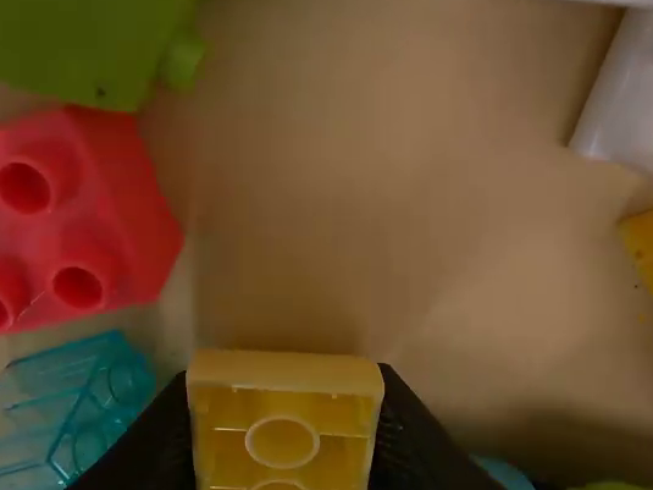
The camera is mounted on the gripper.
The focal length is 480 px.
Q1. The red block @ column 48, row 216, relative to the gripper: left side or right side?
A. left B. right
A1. A

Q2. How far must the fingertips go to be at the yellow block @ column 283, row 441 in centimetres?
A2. 1.1 cm

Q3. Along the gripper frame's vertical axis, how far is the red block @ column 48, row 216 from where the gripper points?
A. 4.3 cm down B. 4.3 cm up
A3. B

